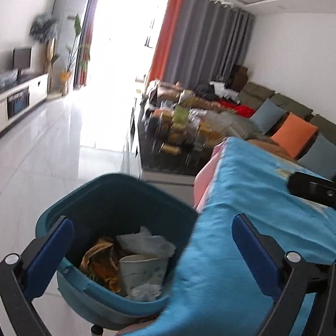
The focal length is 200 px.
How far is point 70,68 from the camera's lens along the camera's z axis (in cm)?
261.0

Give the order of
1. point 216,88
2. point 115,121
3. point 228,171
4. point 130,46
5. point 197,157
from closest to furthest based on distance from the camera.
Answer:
point 228,171 → point 197,157 → point 115,121 → point 216,88 → point 130,46

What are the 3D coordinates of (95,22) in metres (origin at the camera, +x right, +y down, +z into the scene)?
(-1.228, -2.521, 2.576)

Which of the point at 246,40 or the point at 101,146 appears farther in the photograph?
the point at 246,40

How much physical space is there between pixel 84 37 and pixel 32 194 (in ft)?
9.62

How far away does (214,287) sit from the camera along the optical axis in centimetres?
14.7

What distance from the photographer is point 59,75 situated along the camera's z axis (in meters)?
2.49

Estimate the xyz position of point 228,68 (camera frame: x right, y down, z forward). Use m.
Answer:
(1.190, -1.883, 3.326)

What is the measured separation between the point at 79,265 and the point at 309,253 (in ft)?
1.24

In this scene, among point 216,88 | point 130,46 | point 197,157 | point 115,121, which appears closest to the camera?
point 197,157

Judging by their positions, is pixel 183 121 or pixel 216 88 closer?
pixel 183 121

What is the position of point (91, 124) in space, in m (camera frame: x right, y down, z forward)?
(-0.846, -0.477, 2.049)

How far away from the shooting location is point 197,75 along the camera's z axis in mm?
3368

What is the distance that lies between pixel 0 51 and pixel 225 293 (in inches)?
98.85

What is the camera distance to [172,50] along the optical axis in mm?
3055

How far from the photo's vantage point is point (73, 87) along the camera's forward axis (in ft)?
9.89

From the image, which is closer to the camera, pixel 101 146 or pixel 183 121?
pixel 183 121

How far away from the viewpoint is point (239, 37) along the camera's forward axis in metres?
3.01

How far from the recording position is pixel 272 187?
32.6 centimetres

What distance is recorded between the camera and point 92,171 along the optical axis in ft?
4.57

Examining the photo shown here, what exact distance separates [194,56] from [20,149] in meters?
3.15

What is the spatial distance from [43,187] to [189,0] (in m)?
3.61

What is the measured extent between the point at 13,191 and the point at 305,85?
3113mm
